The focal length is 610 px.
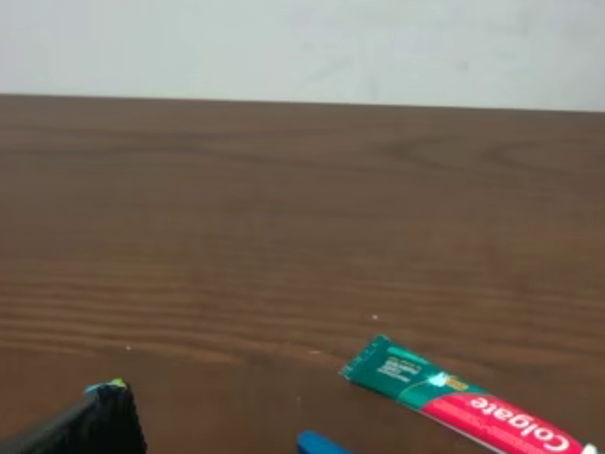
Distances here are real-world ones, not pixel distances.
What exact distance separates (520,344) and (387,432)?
92 mm

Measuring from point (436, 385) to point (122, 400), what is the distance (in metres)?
0.218

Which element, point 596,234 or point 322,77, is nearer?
point 596,234

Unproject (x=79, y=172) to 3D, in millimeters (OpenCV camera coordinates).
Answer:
(-177, -45, 532)

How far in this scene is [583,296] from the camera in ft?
1.154

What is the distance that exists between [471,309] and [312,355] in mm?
97

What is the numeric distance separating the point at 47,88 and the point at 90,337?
396 mm

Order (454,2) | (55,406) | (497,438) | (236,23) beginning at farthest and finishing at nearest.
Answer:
1. (236,23)
2. (454,2)
3. (55,406)
4. (497,438)

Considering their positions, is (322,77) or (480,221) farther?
(322,77)

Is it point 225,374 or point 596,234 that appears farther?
point 596,234

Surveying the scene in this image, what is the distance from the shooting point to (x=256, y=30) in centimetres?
59.2

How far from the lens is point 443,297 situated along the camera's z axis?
0.363m

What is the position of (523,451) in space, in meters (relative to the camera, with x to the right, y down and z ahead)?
(0.096, 0.098, 0.256)

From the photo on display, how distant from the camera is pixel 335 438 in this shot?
0.291 meters

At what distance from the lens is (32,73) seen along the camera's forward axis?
667mm

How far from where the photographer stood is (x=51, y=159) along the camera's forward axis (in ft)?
1.820

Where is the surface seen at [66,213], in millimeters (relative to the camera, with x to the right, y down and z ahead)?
(-168, -10, 480)

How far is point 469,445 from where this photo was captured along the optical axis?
277mm

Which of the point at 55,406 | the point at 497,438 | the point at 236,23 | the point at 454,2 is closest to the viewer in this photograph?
the point at 497,438

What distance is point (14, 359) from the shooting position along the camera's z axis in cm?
35.9

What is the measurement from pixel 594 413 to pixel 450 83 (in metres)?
0.381

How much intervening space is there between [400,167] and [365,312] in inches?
7.03

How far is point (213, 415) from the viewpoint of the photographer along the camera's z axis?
311 millimetres
